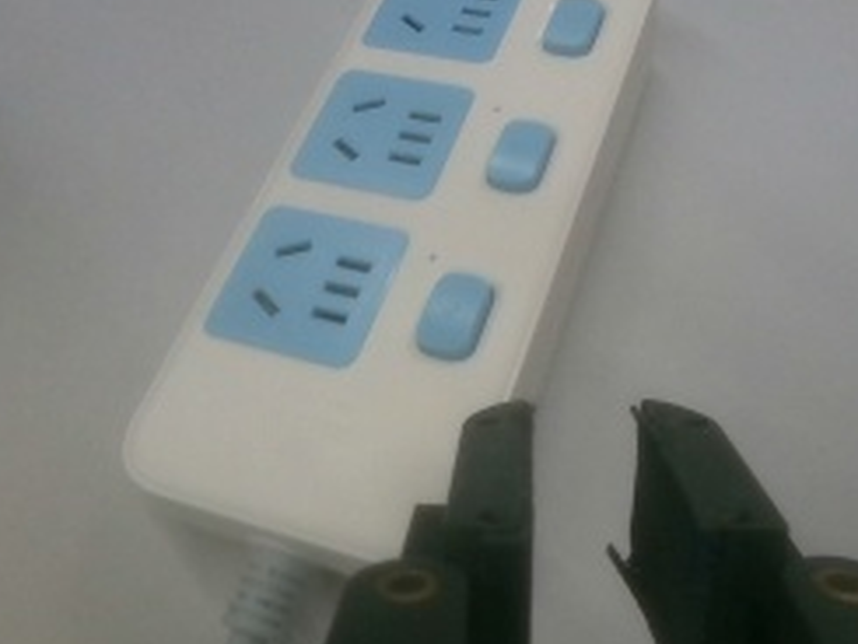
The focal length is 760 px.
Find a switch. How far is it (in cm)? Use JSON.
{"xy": [457, 316], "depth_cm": 14.9}
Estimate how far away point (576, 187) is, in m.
0.164
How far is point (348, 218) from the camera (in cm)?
16.3
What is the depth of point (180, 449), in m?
0.144
